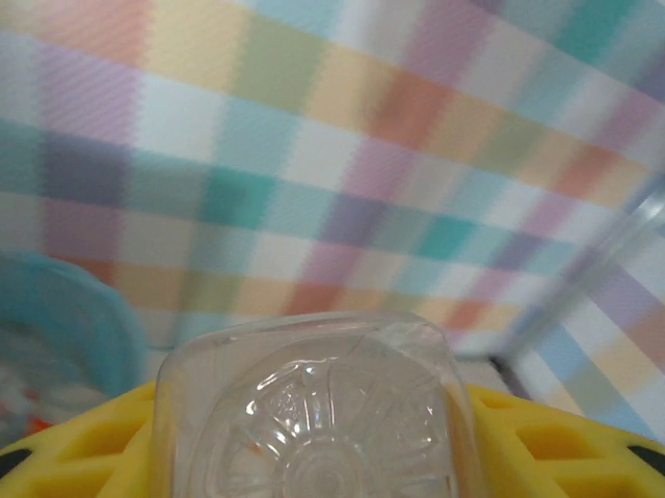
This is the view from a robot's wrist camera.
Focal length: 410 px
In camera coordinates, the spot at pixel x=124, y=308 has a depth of 0.351 m.
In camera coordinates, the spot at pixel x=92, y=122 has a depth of 0.428 m.
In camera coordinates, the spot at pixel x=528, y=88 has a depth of 0.531 m.
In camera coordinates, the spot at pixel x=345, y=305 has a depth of 0.730 m.
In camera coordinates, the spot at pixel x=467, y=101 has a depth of 0.520 m.
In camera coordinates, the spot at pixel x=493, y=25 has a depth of 0.465 m.
